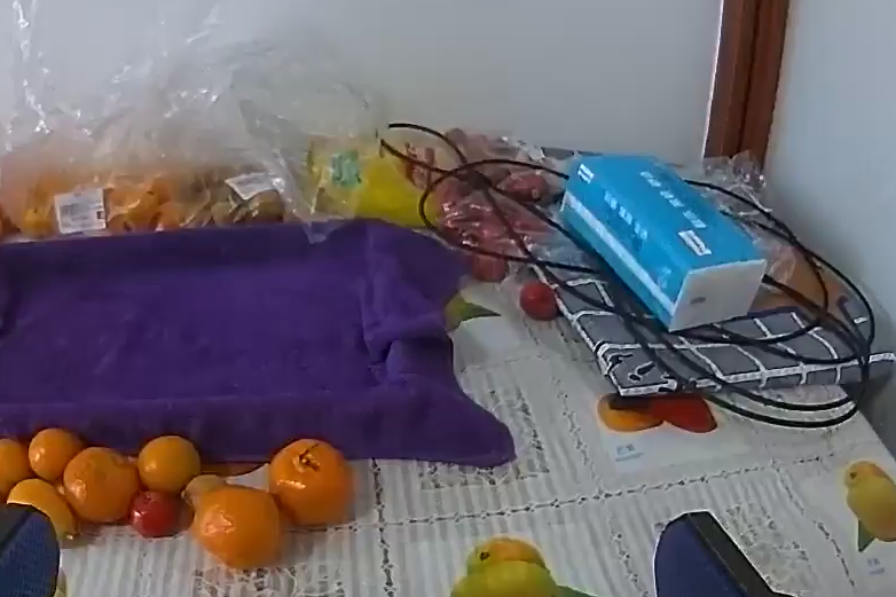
Q: How far back from the lens is the blue tissue pack near (672,248)? [metres] Answer in a sentence.
A: I'd estimate 0.439 meters.
Q: What gripper opening do I need for the big orange near (308,474)? [metres] Tell me briefly.
A: Around 0.042 meters across.
Q: hey which is further back, the purple towel near (244,340) or the big orange near (308,474)
Answer in a sentence.
A: It would be the purple towel.
Q: how far between the big orange near (308,474) and the blue tissue pack near (672,248)
[metres] Tell me briefly.
A: Estimated: 0.283 meters.
